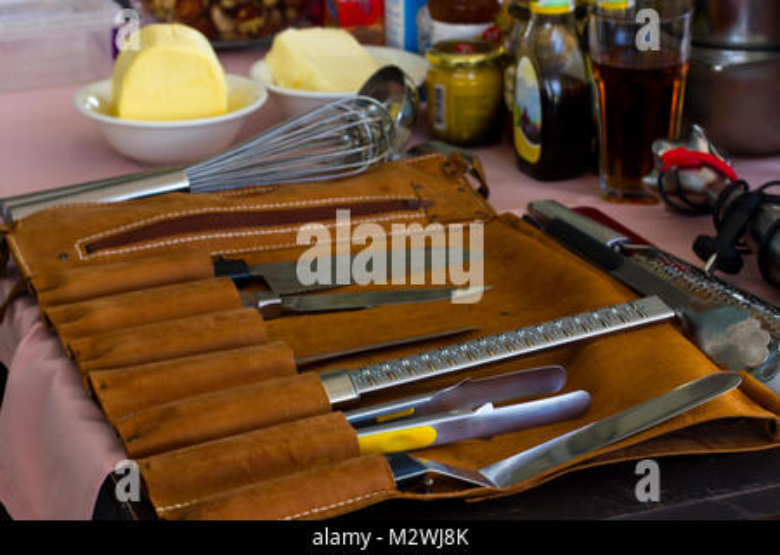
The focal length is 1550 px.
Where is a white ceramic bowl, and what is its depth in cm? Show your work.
Position in the image: (172, 132)
Opposite edges: (82, 113), (264, 103)
Span in pixels = √((264 − 82)² + (113 − 103)²) = 182 px
True span ≈ 14.7 cm
Depth = focal length × true span / span in pixels = 1550 × 14.7 / 182 = 125.2 cm
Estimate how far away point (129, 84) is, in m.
1.23
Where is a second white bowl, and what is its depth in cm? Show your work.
Position in the image: (318, 99)
Opposite edges: (271, 94), (427, 61)
Span in pixels = √((427 − 271)² + (94 − 61)²) = 159 px
True span ≈ 13.8 cm
Depth = focal length × true span / span in pixels = 1550 × 13.8 / 159 = 134.5 cm
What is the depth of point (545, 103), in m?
1.20
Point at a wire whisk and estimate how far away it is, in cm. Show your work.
Position in the image: (304, 150)
Opposite edges: (189, 181), (390, 124)
Span in pixels = √((390 − 189)² + (181 − 124)²) = 209 px
True span ≈ 16.0 cm
Depth = focal length × true span / span in pixels = 1550 × 16.0 / 209 = 118.7 cm
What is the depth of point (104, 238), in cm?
104.2
